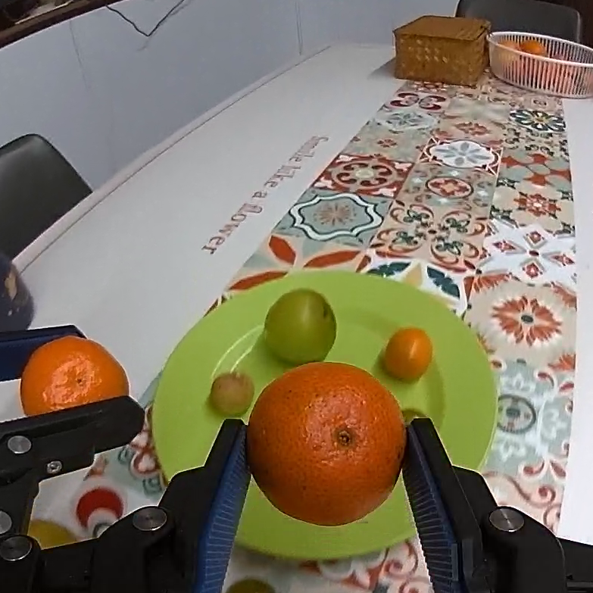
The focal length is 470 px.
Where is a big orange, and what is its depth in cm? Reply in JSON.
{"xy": [326, 428], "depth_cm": 10.0}
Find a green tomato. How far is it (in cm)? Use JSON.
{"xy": [301, 322], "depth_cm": 29.7}
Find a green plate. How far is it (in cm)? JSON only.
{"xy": [456, 391], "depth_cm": 28.2}
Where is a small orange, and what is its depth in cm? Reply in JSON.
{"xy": [69, 370], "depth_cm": 13.9}
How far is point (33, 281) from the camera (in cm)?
43.4
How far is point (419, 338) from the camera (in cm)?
29.4
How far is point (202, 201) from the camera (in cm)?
51.0
